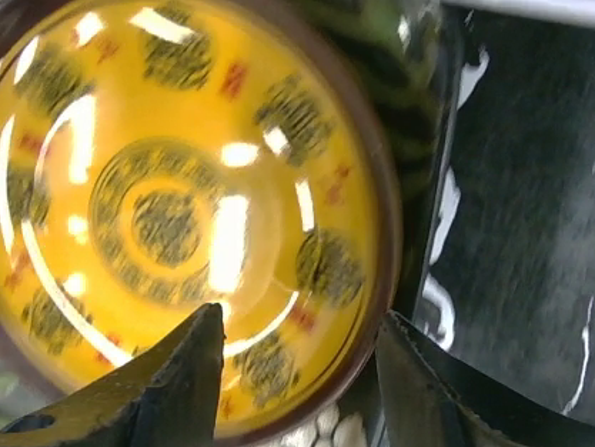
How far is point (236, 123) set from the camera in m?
0.160

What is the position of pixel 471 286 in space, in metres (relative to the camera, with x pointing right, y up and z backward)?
(0.054, -0.019, -0.171)

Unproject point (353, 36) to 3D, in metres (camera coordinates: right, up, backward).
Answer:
(0.014, 0.047, -0.143)

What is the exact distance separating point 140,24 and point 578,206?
0.133 m

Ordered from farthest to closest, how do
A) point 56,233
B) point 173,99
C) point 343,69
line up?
point 56,233
point 173,99
point 343,69

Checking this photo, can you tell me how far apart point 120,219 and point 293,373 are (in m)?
0.073

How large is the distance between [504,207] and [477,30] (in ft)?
0.166

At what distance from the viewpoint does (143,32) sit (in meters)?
0.157

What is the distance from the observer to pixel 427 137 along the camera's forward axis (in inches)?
5.55

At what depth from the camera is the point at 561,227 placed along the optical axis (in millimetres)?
161

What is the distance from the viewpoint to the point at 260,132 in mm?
158

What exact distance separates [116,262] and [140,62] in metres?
0.064

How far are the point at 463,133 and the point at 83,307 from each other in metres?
0.136

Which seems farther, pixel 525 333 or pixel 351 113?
pixel 525 333

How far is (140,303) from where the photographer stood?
0.605ft

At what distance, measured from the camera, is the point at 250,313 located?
0.174m

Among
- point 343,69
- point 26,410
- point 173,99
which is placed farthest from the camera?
point 26,410

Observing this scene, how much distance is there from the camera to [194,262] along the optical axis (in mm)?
175

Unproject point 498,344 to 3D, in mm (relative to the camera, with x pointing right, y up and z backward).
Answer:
(63, -38, -172)

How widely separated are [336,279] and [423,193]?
3.5 cm

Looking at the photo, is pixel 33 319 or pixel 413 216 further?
pixel 33 319

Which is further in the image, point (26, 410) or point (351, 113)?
point (26, 410)

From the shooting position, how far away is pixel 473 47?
158 mm
